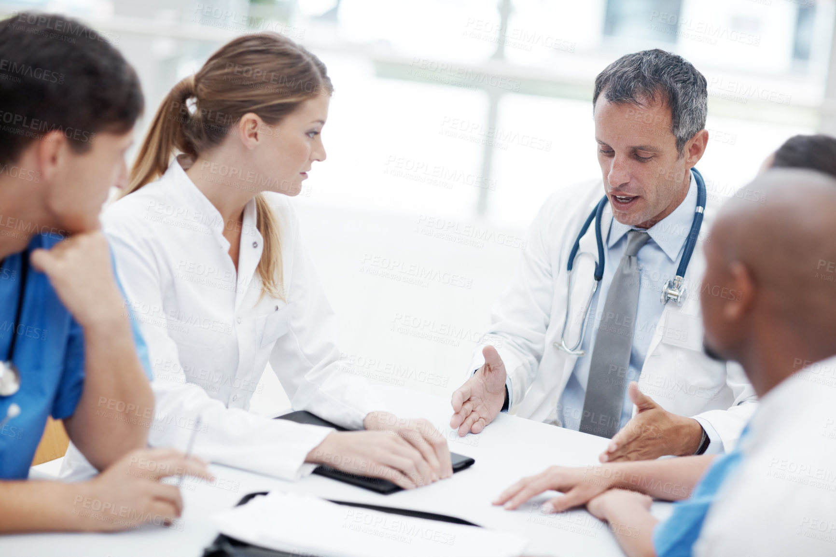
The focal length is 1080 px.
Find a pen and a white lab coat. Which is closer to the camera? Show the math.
Pen: at (190, 447), depth ≈ 114.7 cm
White lab coat: at (227, 329), depth ≈ 145.7 cm
Compare the depths: 114.7 < 145.7
Answer: pen
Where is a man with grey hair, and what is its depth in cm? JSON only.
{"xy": [618, 287], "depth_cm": 166.8}
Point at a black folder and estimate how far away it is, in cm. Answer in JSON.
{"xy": [358, 478], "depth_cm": 125.0}
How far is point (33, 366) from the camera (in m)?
1.145
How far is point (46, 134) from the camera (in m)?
1.095
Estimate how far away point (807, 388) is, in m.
0.976
